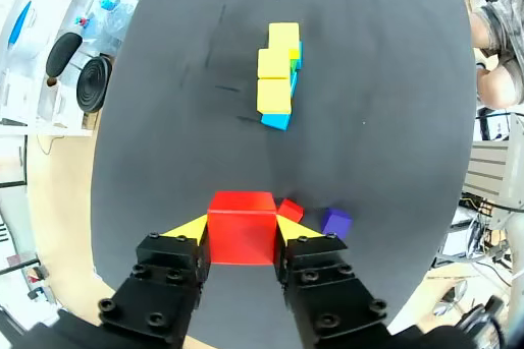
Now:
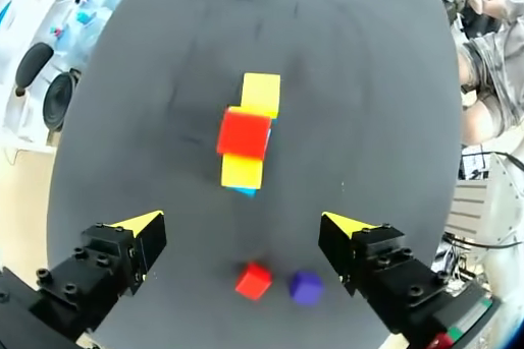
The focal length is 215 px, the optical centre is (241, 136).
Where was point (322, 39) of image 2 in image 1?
out of view
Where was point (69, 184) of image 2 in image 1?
[114, 145]
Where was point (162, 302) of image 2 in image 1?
hidden
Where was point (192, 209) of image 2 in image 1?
[231, 149]
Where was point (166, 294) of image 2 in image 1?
hidden
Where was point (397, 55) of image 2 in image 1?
[406, 9]
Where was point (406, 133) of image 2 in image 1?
[420, 78]
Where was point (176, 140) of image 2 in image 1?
[215, 90]
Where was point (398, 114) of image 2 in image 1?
[411, 60]
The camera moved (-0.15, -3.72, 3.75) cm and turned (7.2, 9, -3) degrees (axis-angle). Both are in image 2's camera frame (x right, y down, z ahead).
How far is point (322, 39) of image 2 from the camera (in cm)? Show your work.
In image 1: out of view, so can't triangulate
Estimated depth: about 26.6 cm
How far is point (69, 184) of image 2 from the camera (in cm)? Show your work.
In image 1: (114, 145)
Lens distortion: too large to triangulate
Estimated depth: about 27.5 cm
